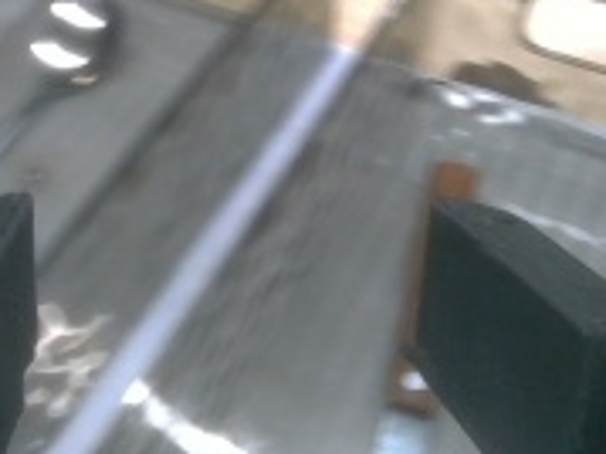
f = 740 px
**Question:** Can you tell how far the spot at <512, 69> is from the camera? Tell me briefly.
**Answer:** Around 12.2 inches.

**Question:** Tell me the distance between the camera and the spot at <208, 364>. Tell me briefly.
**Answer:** Estimated at 8.2 inches.

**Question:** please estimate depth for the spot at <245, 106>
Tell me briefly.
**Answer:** About 10.5 inches.

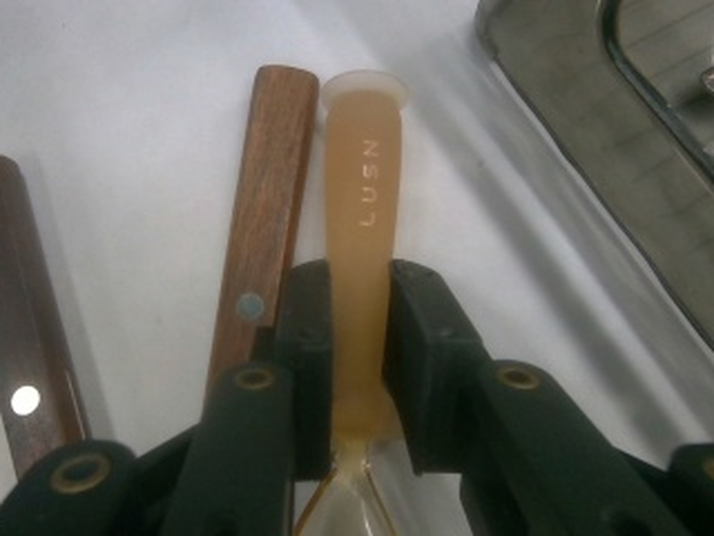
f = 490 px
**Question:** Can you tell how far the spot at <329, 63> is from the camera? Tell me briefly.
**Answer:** Around 5.1 inches.

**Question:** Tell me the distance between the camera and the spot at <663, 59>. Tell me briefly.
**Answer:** Estimated at 5.1 inches.

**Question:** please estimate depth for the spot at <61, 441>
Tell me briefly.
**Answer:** About 3.7 inches.

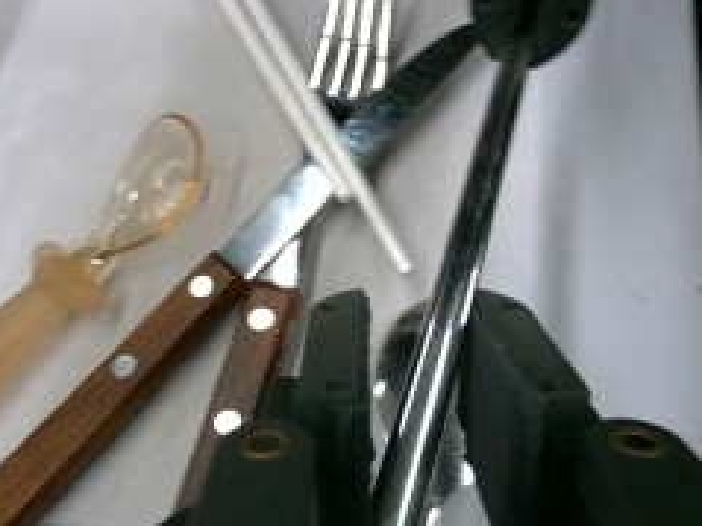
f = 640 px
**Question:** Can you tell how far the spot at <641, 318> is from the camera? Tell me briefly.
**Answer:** Around 6.2 inches.

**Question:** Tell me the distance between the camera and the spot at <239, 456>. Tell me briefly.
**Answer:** Estimated at 2.7 inches.

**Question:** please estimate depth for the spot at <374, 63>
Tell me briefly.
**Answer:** About 7.7 inches.

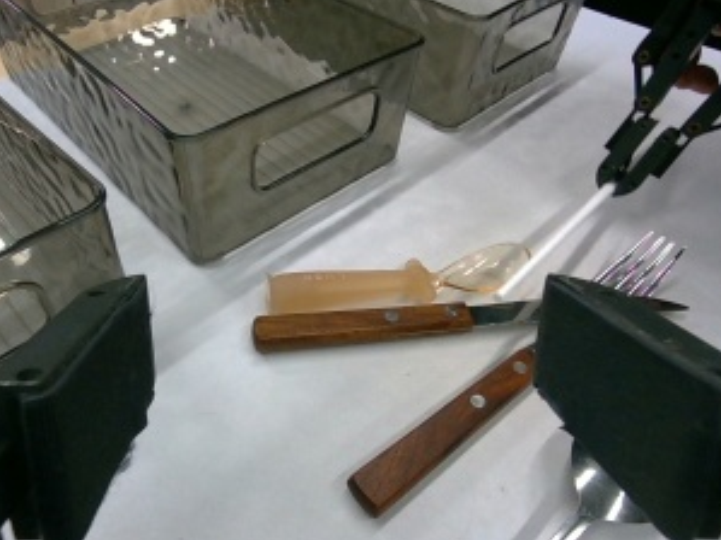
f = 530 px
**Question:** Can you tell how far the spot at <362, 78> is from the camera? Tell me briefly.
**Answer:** Around 10.0 inches.

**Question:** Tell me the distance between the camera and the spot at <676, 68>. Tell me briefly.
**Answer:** Estimated at 10.7 inches.

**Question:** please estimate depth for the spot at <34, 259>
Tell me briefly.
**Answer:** About 6.3 inches.

